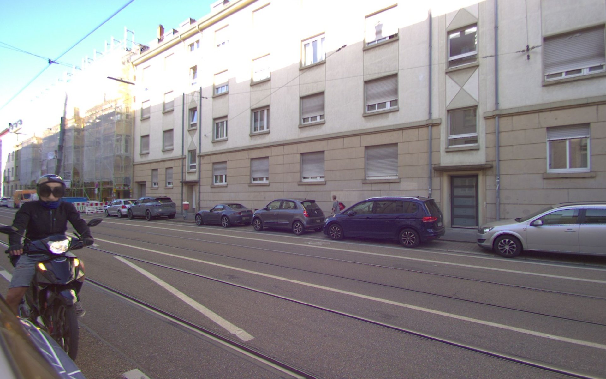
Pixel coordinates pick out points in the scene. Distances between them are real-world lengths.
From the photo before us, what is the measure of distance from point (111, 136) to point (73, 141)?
10646 mm

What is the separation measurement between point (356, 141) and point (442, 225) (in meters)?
6.77

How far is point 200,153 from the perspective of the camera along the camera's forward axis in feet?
79.4

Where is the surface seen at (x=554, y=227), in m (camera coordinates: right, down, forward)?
(6.55, 0.97, 8.04)

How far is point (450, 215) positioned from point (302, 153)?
8.39 m

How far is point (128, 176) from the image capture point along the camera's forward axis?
102 feet

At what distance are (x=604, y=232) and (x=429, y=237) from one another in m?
4.02

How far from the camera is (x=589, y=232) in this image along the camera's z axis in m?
7.65

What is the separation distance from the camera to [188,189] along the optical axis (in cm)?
2545

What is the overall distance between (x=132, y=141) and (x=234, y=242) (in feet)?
84.8

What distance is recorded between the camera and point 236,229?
16.0 m

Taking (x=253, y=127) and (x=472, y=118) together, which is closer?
(x=472, y=118)

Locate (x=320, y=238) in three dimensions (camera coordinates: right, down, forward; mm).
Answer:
(889, 1968, 12600)

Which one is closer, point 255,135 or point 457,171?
point 457,171

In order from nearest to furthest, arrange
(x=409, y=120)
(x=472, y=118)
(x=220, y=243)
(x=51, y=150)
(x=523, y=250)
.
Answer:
1. (x=523, y=250)
2. (x=220, y=243)
3. (x=409, y=120)
4. (x=472, y=118)
5. (x=51, y=150)

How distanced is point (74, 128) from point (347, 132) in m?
35.8

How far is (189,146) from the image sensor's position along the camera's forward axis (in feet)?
83.1

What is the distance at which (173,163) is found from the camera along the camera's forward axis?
26748 millimetres

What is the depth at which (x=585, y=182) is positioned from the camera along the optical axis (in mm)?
10613

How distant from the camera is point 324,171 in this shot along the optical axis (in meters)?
17.1

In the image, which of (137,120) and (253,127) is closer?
(253,127)

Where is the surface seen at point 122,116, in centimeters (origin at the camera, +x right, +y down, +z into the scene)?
(-1711, -678, 3064)

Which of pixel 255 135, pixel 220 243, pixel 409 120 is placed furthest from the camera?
pixel 255 135
